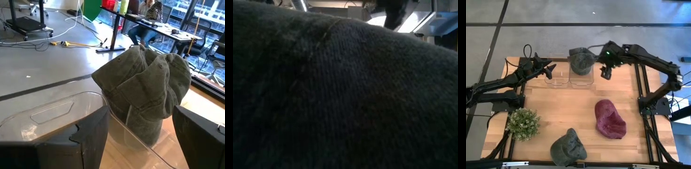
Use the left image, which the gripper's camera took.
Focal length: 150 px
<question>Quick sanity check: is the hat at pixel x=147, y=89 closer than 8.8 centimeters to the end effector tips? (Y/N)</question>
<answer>N.</answer>
